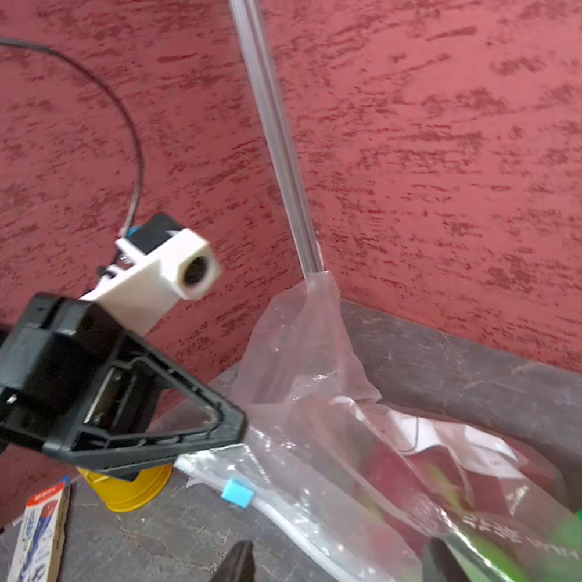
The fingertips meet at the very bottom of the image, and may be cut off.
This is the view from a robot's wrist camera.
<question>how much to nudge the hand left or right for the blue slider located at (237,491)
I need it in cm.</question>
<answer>Looks like 5.4 centimetres to the left.</answer>
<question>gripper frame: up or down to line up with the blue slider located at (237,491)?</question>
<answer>Move down.</answer>
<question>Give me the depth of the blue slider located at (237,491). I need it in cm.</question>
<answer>It's roughly 20.3 centimetres from the lens.</answer>
